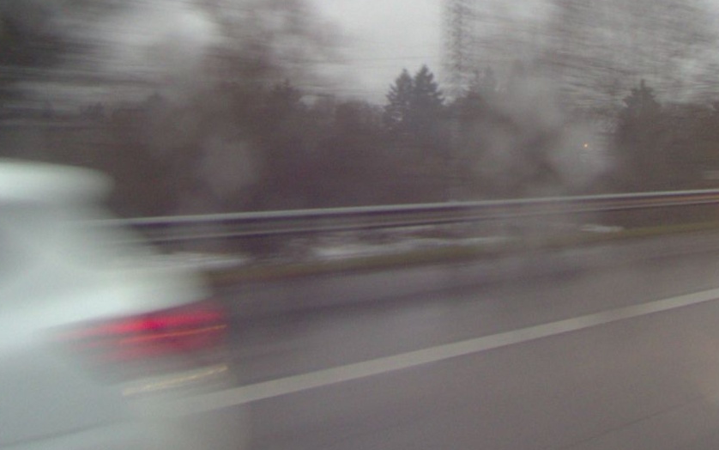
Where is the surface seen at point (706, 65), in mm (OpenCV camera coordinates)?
(10669, -4711, 25689)

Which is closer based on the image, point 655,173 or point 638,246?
point 638,246

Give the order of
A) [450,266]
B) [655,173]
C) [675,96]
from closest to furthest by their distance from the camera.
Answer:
1. [450,266]
2. [655,173]
3. [675,96]

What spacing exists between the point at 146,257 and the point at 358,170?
4303 millimetres

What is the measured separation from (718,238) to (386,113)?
21.5 feet

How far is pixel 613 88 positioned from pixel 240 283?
18.0 metres

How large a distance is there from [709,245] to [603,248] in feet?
6.83

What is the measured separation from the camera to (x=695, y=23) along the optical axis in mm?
25320

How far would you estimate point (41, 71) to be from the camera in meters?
13.4

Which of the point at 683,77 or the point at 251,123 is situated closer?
the point at 251,123

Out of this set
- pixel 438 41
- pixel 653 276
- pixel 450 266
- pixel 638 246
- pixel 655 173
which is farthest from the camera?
pixel 655 173

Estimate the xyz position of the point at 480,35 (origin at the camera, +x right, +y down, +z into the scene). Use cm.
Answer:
(295, -441, 2031)

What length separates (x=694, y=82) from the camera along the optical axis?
2572cm

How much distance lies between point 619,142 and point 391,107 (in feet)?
25.3

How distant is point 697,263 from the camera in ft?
37.1

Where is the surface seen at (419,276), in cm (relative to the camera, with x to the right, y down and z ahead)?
(71, 57, 1025)

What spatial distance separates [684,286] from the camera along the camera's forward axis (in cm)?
938

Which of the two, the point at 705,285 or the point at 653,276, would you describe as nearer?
the point at 705,285

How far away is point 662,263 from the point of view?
11.1 meters

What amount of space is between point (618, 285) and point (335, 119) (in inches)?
308

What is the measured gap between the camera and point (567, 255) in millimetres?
12030

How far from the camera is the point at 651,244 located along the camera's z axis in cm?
1354

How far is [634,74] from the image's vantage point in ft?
81.5
